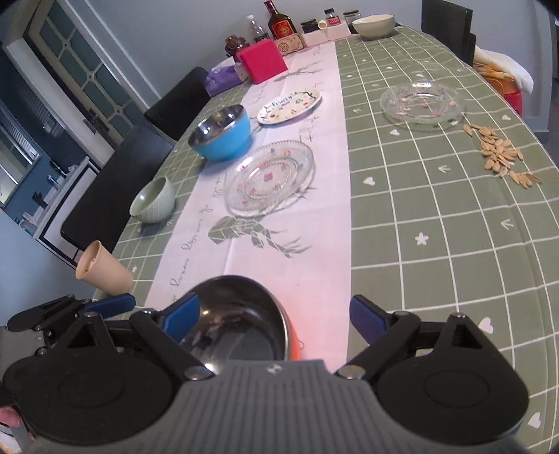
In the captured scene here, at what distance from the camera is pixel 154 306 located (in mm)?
334

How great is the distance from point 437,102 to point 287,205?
0.306m

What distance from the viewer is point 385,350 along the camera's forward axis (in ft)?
0.216

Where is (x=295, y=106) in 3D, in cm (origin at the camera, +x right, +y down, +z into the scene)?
(4.0, -26.6, 49.4)

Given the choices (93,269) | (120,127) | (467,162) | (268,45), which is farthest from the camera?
(120,127)

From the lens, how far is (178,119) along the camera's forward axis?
770 millimetres

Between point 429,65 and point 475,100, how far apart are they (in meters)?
0.182

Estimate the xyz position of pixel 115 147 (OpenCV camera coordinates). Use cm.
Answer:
(-127.9, -70.1, 172.6)

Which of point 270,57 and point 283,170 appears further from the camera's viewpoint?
point 270,57

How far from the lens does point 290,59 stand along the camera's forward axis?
0.768 metres

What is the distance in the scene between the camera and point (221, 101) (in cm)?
77.3

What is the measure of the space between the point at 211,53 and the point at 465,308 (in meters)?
1.260

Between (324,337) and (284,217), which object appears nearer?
(324,337)

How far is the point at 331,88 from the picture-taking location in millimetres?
496

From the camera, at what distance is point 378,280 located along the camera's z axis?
0.731 ft

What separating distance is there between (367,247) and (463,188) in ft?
0.433

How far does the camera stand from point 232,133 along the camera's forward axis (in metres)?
0.423

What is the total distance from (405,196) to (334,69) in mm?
489

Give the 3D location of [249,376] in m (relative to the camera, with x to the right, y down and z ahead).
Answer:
(-0.006, 0.033, 0.055)

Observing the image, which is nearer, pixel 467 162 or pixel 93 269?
pixel 467 162

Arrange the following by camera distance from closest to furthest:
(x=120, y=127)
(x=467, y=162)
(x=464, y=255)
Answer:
(x=464, y=255) < (x=467, y=162) < (x=120, y=127)

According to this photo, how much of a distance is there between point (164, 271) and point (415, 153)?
0.390 m

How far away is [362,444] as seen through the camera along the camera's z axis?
0.034 meters
